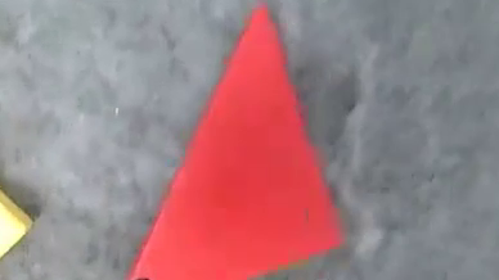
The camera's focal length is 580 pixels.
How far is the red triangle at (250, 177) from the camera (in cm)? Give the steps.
Actual span ≈ 4.8 cm
Edge pixels: (188, 148), (338, 218)
Span in pixels = √((338 − 188)² + (218 − 148)²) = 166 px
Distance from the camera = focal length × actual span ÷ span in pixels = 580 × 4.8 ÷ 166 = 16.8 cm
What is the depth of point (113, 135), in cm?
16.1
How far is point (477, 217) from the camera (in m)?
0.170
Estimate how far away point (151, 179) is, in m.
0.164
